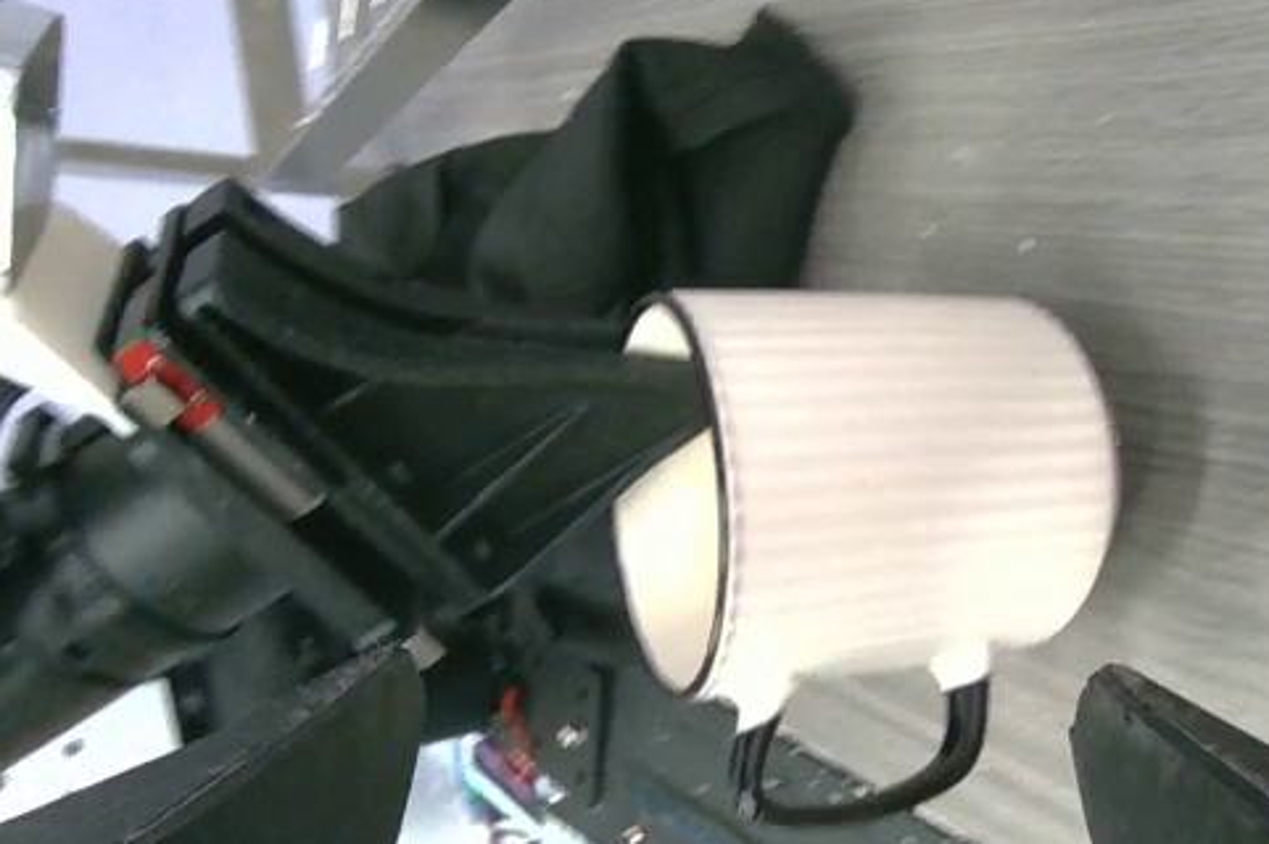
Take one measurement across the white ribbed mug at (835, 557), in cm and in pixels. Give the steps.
Physical span ≈ 11.6 cm
Opposite edges: (620, 554), (1100, 562)
Span in pixels = √((1100 - 620)² + (562 - 554)²) = 480 px
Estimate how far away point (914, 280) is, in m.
0.33
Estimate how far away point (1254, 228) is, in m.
0.25
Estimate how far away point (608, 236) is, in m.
0.36
